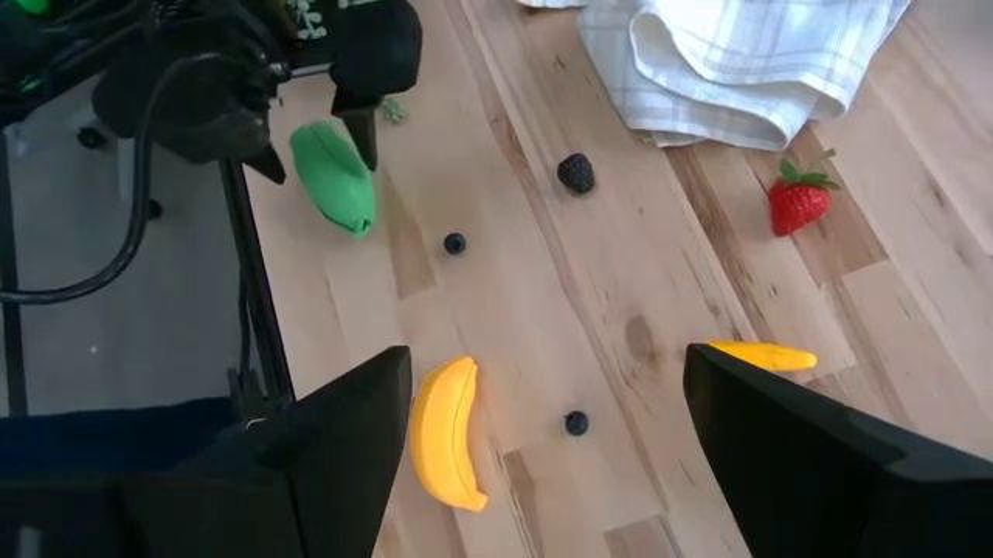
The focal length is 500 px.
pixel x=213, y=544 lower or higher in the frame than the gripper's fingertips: lower
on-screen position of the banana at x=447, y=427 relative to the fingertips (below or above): below
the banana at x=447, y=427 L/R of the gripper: left
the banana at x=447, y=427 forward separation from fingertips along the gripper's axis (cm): 16.6
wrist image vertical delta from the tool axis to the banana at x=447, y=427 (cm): down: 14.2
